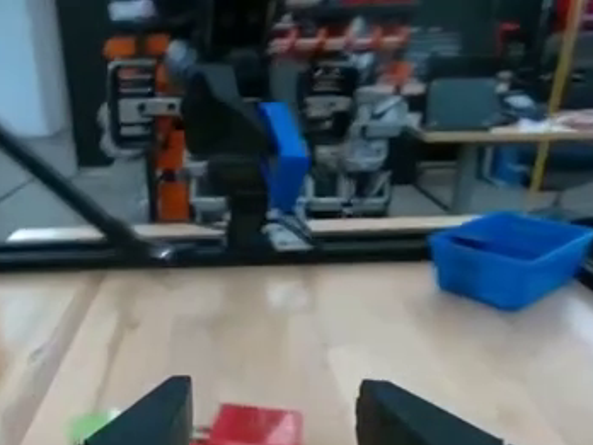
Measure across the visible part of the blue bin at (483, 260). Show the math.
Physical span ≈ 15.8 cm
Opposite edges: (432, 247), (574, 273)
Span in pixels = √((574 - 432)² + (273 - 247)²) = 144 px
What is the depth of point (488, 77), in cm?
201.7
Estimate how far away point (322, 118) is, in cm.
41.6
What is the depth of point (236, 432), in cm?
34.8
